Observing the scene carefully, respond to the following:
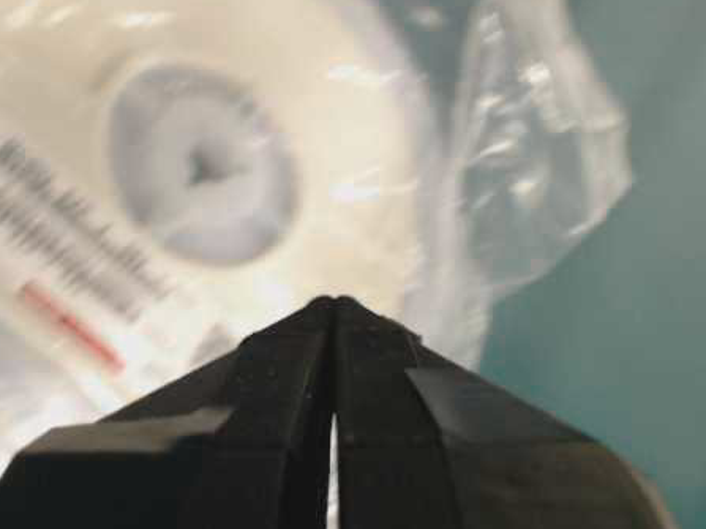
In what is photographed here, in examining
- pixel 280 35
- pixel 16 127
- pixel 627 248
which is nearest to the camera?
pixel 16 127

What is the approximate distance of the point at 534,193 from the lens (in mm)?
367

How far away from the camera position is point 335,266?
0.304 m

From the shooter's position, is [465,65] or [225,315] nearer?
[225,315]

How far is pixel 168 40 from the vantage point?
0.289 m

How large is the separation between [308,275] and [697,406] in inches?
7.41

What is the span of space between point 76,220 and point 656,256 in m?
0.242

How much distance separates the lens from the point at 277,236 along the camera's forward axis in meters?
0.295

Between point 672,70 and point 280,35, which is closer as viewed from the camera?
point 280,35

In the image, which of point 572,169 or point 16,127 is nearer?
point 16,127

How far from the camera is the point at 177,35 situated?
11.48 inches

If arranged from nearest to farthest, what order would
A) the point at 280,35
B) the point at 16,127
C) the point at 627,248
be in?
the point at 16,127 < the point at 280,35 < the point at 627,248

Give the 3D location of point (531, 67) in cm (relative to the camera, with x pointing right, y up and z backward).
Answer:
(6.8, 7.5, -38.2)

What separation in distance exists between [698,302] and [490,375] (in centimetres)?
12.9

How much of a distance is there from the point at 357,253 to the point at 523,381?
0.078 m

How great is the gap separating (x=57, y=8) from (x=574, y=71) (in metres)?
0.211

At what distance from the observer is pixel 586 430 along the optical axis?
0.356 metres

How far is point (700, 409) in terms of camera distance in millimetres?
399

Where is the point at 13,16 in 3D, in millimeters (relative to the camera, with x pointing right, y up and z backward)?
(-87, 64, -259)

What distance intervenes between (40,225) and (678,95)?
29.7cm

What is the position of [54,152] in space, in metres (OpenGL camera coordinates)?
(-0.077, 0.029, -0.259)

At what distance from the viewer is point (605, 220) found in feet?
1.279

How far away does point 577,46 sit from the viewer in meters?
0.402
